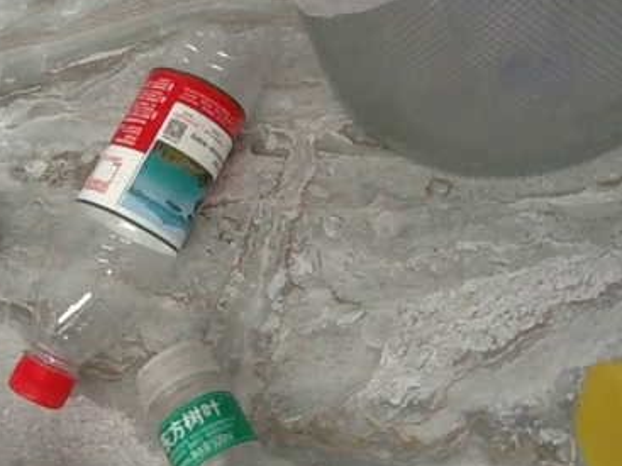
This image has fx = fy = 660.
**Question:** Distance check: which is closer to the gripper's fingertips, the green-capped bottle at (202, 438) or the red-labelled bottle at (161, 166)?
**Answer:** The green-capped bottle

**Question:** What horizontal direction, left or right, takes the bin at (516, 65) to the red-labelled bottle at (161, 166) in this picture?
**Answer:** Left

**Question:** To place the bin at (516, 65) at the green-capped bottle at (202, 438), would a person move it down or up in the picture?
**Answer:** Down

